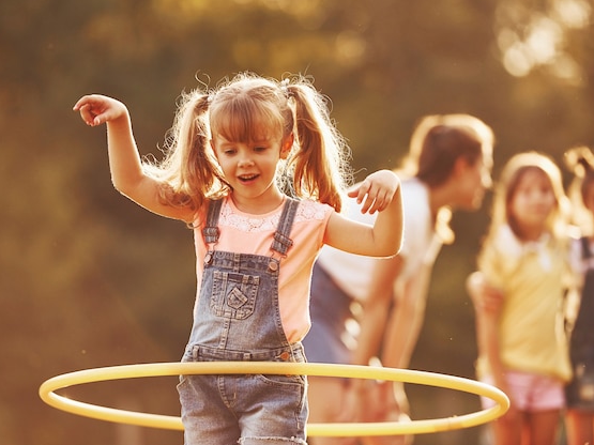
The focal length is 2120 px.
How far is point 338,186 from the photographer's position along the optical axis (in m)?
6.00

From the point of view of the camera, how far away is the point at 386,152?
1057 inches

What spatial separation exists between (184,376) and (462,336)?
22209mm

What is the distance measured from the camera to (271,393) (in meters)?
5.38

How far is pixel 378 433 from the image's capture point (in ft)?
21.8

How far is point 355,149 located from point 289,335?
21061 millimetres

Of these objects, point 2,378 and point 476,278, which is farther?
point 2,378

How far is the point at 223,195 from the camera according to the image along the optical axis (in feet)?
19.1

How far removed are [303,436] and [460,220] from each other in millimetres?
22305

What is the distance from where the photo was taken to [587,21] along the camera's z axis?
24.2 m

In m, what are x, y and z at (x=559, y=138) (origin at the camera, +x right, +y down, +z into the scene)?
(3.33, -1.07, 26.91)

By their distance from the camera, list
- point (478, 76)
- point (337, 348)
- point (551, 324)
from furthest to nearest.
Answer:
1. point (478, 76)
2. point (551, 324)
3. point (337, 348)

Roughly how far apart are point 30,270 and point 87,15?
3.53 meters

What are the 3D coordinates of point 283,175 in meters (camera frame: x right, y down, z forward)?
(-0.04, -0.14, 6.28)

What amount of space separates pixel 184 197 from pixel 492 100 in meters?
22.1

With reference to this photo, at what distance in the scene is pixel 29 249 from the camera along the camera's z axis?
79.3 ft

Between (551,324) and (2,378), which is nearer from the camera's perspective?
(551,324)

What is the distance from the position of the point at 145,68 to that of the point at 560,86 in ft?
17.3

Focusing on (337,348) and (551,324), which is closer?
(337,348)

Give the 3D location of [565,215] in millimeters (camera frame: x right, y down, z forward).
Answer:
(1415, -37, 11172)

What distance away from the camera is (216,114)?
5.61 meters

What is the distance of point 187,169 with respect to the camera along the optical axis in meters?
5.85

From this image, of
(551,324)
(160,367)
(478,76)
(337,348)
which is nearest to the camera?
(160,367)
